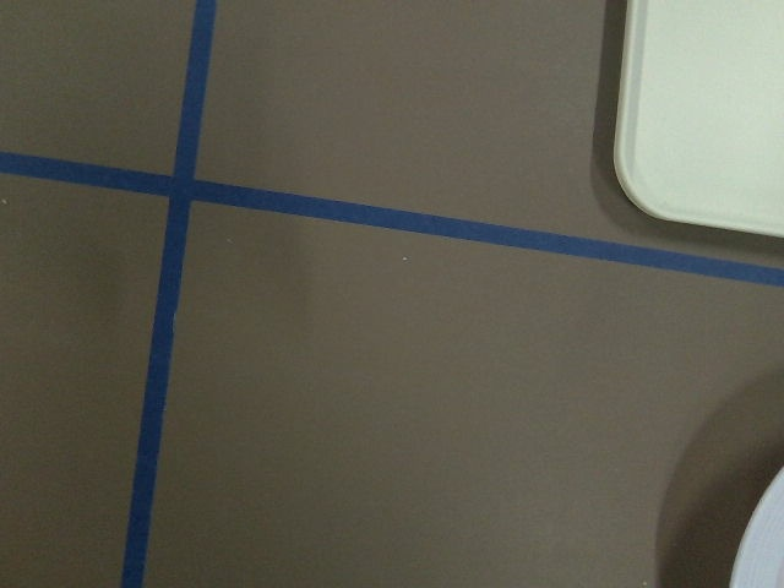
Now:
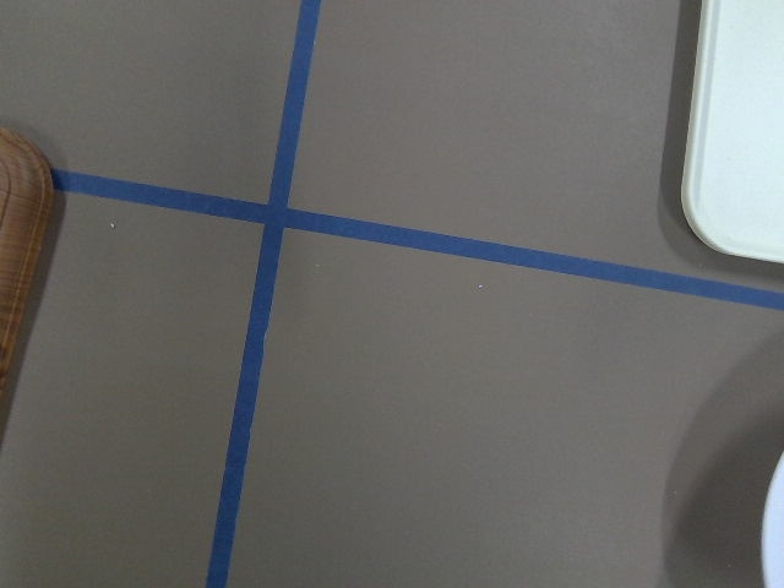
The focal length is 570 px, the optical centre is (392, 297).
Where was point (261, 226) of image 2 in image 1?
[165, 198]
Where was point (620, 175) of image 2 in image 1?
[550, 138]
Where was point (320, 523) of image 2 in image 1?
[239, 511]
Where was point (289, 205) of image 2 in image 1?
[196, 176]
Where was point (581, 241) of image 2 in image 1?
[509, 209]
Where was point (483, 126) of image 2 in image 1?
[403, 88]
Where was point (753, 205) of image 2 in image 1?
[690, 166]
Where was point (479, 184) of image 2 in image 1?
[400, 150]
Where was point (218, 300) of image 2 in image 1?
[122, 280]
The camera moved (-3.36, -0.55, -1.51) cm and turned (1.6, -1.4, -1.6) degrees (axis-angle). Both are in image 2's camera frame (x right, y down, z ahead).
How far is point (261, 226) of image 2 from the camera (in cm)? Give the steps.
In image 1: (165, 198)
Lens distortion: small
Without the rotation = (165, 198) rotated by (-1.6, 1.4, 1.6) degrees = (185, 209)
Parallax in x = 185 - 261 = -76 px
Pixels from centre = 185 - 392 = -207 px
Depth = (focal length * move right - pixels from centre * move ahead) / parallax = (570 * (-3.36) - (-207) * (-1.51)) / (-76) = (-1915.2 - 312.57) / (-76) = -2227.77 / (-76) = 29.3 cm
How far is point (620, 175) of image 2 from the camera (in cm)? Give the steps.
In image 1: (550, 138)
Lens distortion: small
Without the rotation = (550, 138) rotated by (-1.6, 1.4, 1.6) degrees = (568, 159)
Parallax in x = 568 - 620 = -52 px
Pixels from centre = 568 - 392 = 176 px
Depth = (focal length * move right - pixels from centre * move ahead) / parallax = (570 * (-3.36) - 176 * (-1.51)) / (-52) = (-1915.2 - (-265.76)) / (-52) = -1649.44 / (-52) = 31.7 cm
